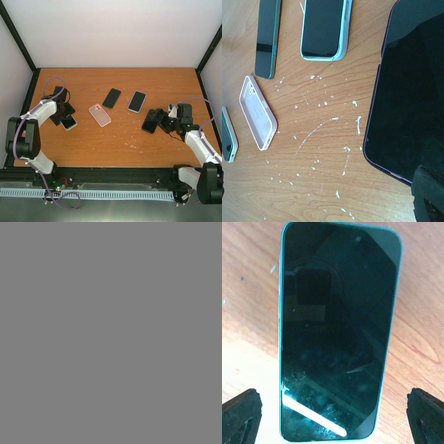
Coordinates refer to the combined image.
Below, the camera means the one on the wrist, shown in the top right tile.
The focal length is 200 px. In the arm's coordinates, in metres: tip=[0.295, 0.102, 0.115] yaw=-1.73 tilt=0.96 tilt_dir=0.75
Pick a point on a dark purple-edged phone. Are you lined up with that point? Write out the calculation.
Dark purple-edged phone: at (427, 83)
Where the gripper would land, going straight down: (409, 145)
Error right in the picture ≈ 0.016 m
Error up in the picture ≈ 0.048 m
Picture right, in the arm's axes = (cos(yaw), sin(yaw)) = (cos(-1.73), sin(-1.73)) = (-0.159, -0.987)
Picture up, in the arm's axes = (-sin(yaw), cos(yaw)) = (0.987, -0.159)
Move = error right · picture right + error up · picture up = 0.016 · (-0.159, -0.987) + 0.048 · (0.987, -0.159) = (0.045, -0.023) m
Goal = tip + move = (0.295, 0.102) + (0.045, -0.023) = (0.340, 0.079) m
Distance to move = √(0.045² + (-0.023)²) = 0.051 m
Lined up (within 0.02 m)? 0.051 ≥ 0.02, so no
